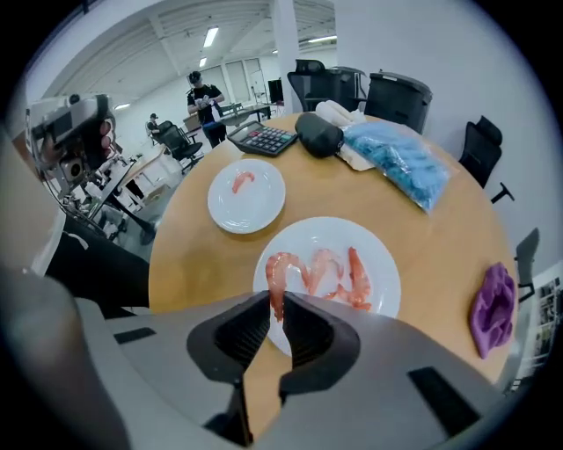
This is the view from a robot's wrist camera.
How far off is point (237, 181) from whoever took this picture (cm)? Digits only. 22.2
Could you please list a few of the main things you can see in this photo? Plates, shrimp, table, calculator, chairs, gripper
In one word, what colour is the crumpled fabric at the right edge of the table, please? Purple
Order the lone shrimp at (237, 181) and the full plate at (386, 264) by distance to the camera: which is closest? full plate
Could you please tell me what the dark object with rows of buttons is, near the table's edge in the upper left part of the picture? A calculator
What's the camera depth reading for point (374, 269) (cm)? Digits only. 12.1
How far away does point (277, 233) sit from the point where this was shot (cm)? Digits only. 16.9
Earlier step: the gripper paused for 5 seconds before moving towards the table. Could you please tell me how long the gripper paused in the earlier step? 5 seconds
